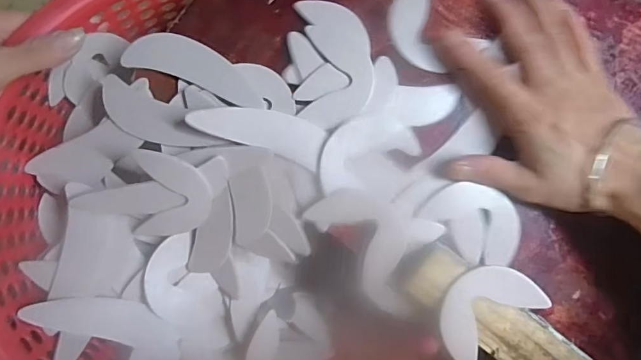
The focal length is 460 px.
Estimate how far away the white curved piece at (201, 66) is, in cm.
29.6
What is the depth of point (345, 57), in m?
0.297
